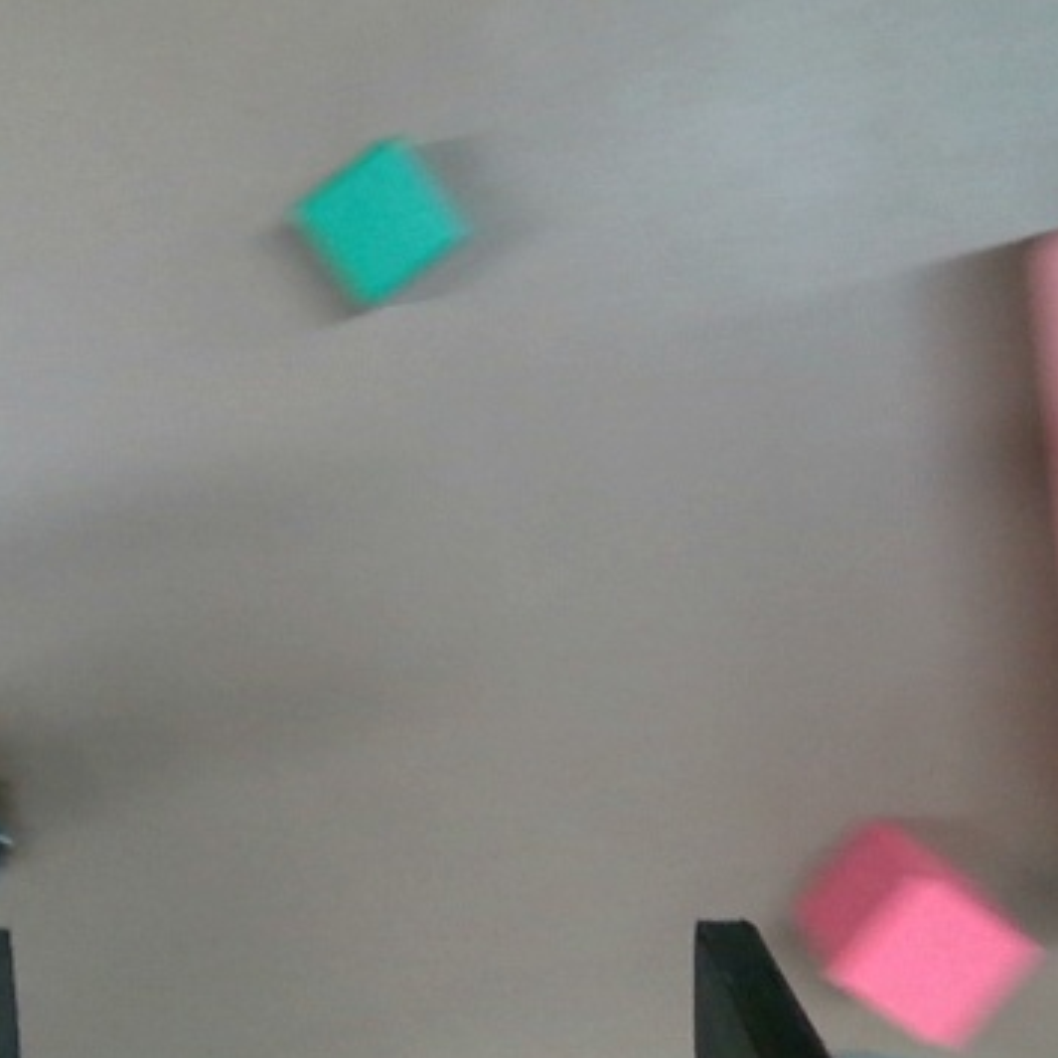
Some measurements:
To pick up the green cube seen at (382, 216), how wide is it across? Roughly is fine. 5 cm or so.
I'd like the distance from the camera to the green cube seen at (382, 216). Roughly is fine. It's about 45 cm away.
